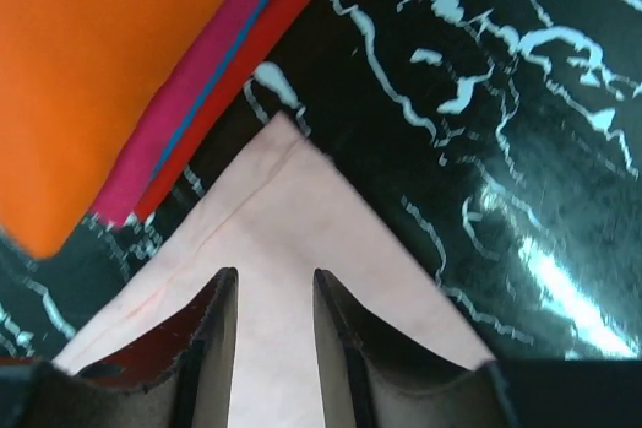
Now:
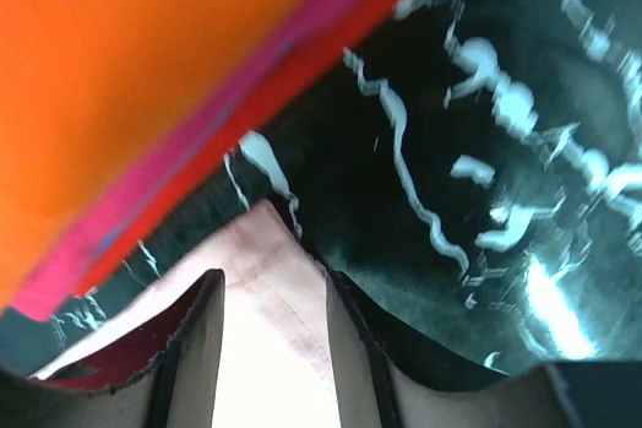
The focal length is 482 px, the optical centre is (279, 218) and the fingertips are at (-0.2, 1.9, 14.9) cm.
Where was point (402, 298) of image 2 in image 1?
[391, 171]
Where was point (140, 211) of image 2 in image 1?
[182, 134]
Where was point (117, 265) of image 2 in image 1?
[167, 193]
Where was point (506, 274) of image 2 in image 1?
[464, 131]
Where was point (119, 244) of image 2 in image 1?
[168, 167]
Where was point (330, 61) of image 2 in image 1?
out of view
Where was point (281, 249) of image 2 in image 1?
[294, 146]
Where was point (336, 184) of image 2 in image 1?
[330, 88]
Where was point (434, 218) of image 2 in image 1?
[405, 100]
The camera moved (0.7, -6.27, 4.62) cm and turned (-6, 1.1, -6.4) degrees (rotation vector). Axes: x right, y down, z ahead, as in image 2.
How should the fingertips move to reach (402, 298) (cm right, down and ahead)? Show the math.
In image 1: (391, 171)
Lens distortion: small
With the camera's turn undone = (391, 171) rotated by (6, -1.1, 6.4) degrees = (390, 132)
Shift in y = 132 - 298 = -166 px
Pixels from centre = 132 - 218 = -86 px
Depth = (focal length * move down - pixels from centre * move ahead) / shift = (482 * (-6.27) - (-86) * 4.62) / (-166) = (-3022.14 - (-397.32)) / (-166) = -2624.82 / (-166) = 15.8 cm
Right of the camera = (x - centre x) * depth / focal length = (402 - 279) * 15.8 / 482 = 4.0 cm
Down from the camera = (y - centre y) * depth / focal length = (298 - 218) * 15.8 / 482 = 2.6 cm
Offset = (right, down, depth) - fingertips = (4.0, 2.6, 15.8) - (-0.2, 1.9, 14.9) = (4.2, 0.7, 0.9) cm
Between the fingers? maybe
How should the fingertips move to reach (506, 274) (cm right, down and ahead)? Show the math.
In image 1: (464, 131)
Lens distortion: small
With the camera's turn undone = (464, 131) rotated by (6, -1.1, 6.4) degrees = (469, 100)
Shift in y = 100 - 274 = -174 px
Pixels from centre = 100 - 218 = -118 px
Depth = (focal length * move down - pixels from centre * move ahead) / shift = (482 * (-6.27) - (-118) * 4.62) / (-174) = (-3022.14 - (-545.16)) / (-174) = -2476.98 / (-174) = 14.2 cm
Right of the camera = (x - centre x) * depth / focal length = (506 - 279) * 14.2 / 482 = 6.7 cm
Down from the camera = (y - centre y) * depth / focal length = (274 - 218) * 14.2 / 482 = 1.6 cm
Offset = (right, down, depth) - fingertips = (6.7, 1.6, 14.2) - (-0.2, 1.9, 14.9) = (6.9, -0.3, -0.7) cm
Between the fingers? no
